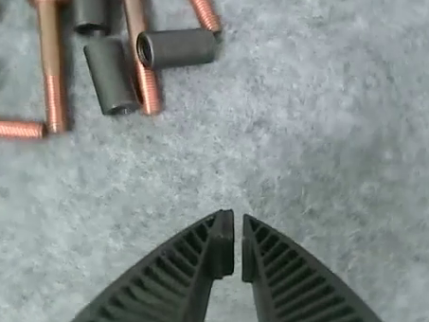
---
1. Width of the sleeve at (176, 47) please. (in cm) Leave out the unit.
1.7
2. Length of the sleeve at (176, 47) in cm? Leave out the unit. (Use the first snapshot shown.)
3.9
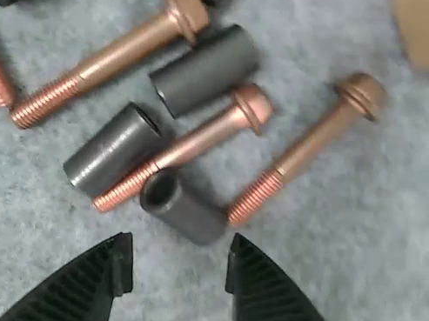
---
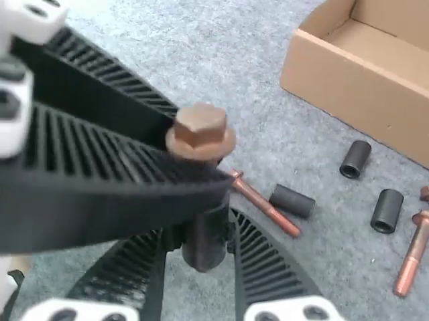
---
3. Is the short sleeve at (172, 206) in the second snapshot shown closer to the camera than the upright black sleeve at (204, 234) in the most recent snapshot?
no
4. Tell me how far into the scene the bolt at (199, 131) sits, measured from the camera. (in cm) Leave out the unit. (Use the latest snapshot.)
7.4
